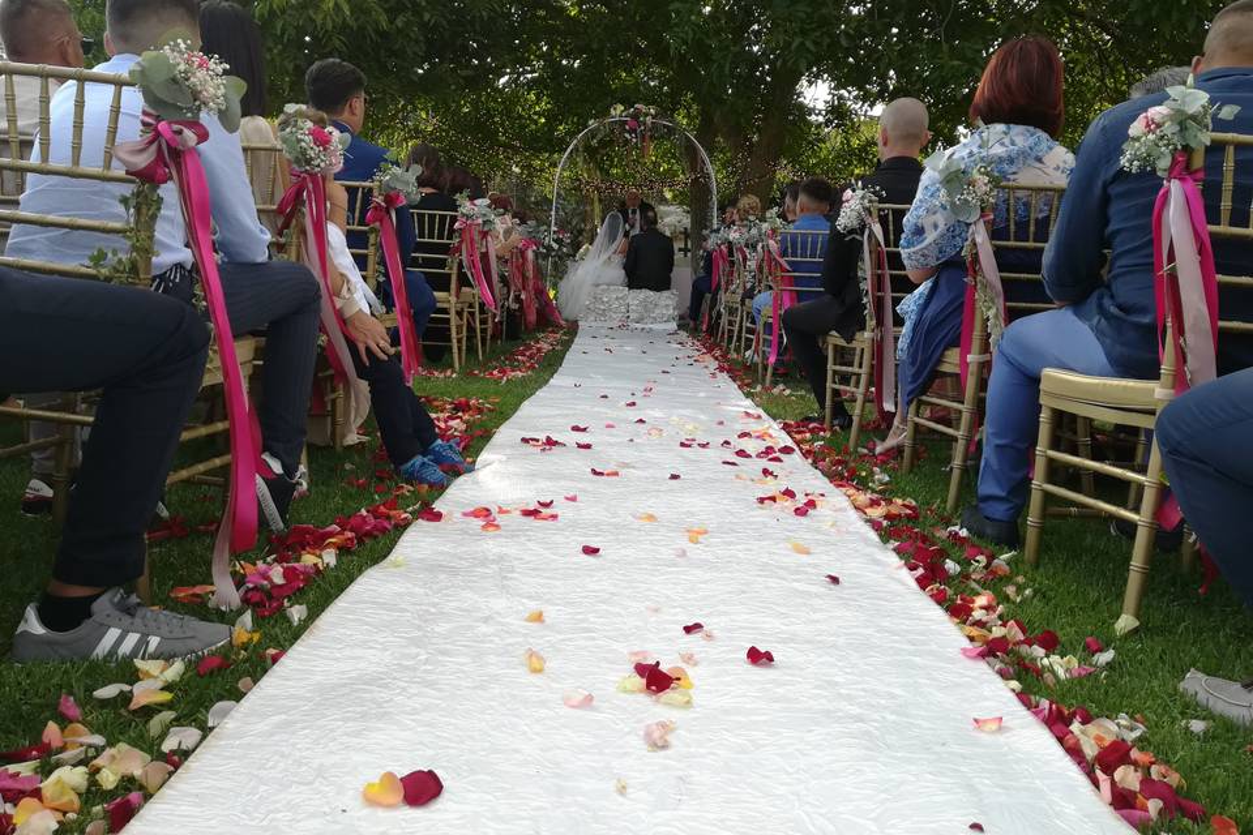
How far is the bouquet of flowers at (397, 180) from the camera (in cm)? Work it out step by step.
Endpoints: (373, 182), (417, 182)
Actual size ≈ 17.4 cm
Size in the image = 417 - 373 = 44 px
Focal length ≈ 970 px
Distance = focal length * actual size / size in the image = 970 * 17.4 / 44 = 383.6 cm
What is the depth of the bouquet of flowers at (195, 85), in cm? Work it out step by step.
Endpoints: (130, 70), (244, 93)
Actual size ≈ 22.7 cm
Size in the image = sqrt((244 - 130)^2 + (93 - 70)^2) = 116 px
Distance = focal length * actual size / size in the image = 970 * 22.7 / 116 = 189.8 cm
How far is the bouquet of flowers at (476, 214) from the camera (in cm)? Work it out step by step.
Endpoints: (457, 216), (496, 216)
Actual size ≈ 28.9 cm
Size in the image = 496 - 457 = 39 px
Distance = focal length * actual size / size in the image = 970 * 28.9 / 39 = 718.8 cm
